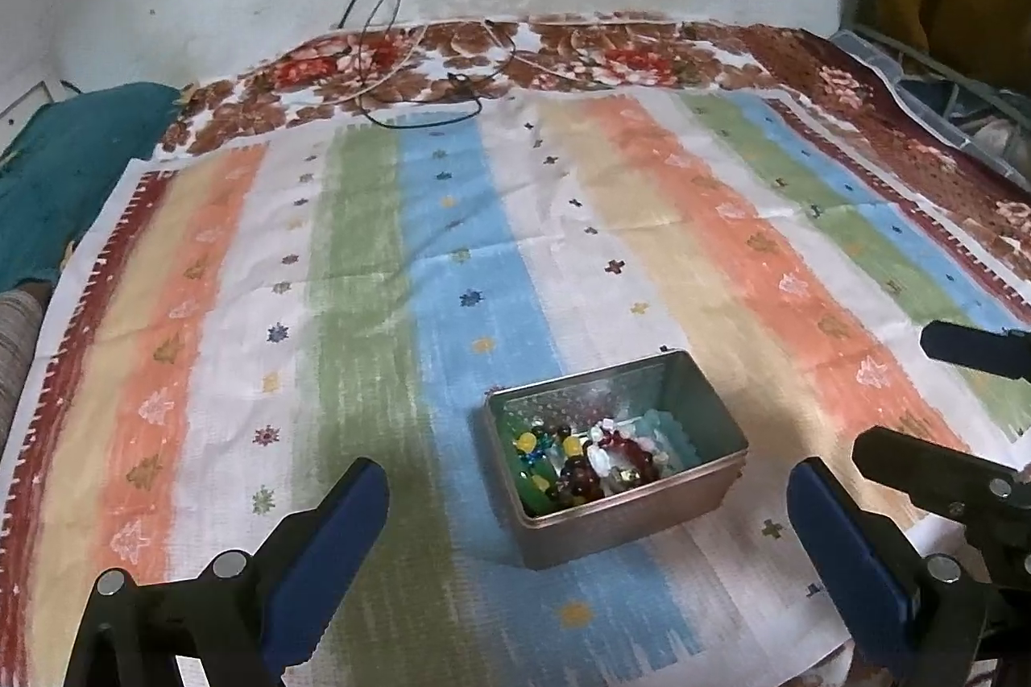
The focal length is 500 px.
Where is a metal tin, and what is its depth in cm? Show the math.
Pixel: (669, 382)
Opposite edges: (491, 488), (730, 414)
Size in pixels = √((730 − 491)² + (488 − 414)²) = 250 px
Actual size ≈ 15.9 cm
Distance from the camera = focal length × actual size ÷ size in pixels = 500 × 15.9 ÷ 250 = 31.8 cm
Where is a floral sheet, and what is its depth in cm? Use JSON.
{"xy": [809, 182], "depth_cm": 66.8}
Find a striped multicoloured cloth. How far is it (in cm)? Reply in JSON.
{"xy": [276, 309], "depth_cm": 39.7}
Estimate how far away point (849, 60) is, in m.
1.013
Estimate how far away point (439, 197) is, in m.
0.541
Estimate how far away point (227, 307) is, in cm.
39.1
